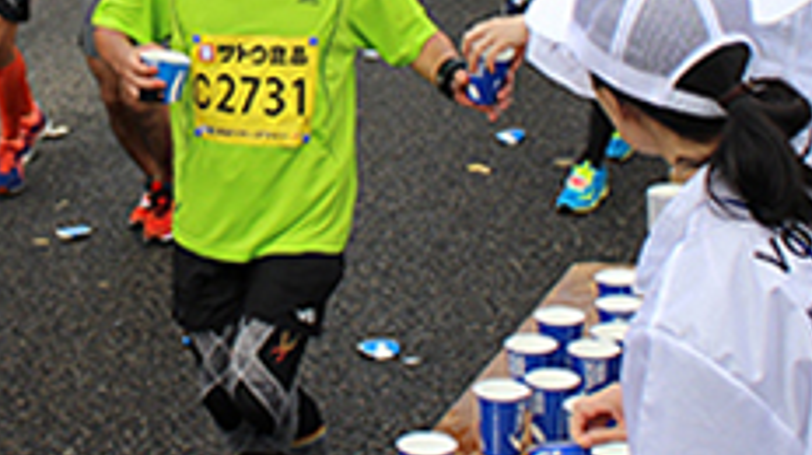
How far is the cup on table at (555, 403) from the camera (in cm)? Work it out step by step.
Endpoints: (552, 366), (552, 441)
True span ≈ 16.0 cm
Span in pixels = 441 - 366 = 75 px
Focal length ≈ 1820 px
Depth = focal length · true span / span in pixels = 1820 · 16.0 / 75 = 388.3 cm
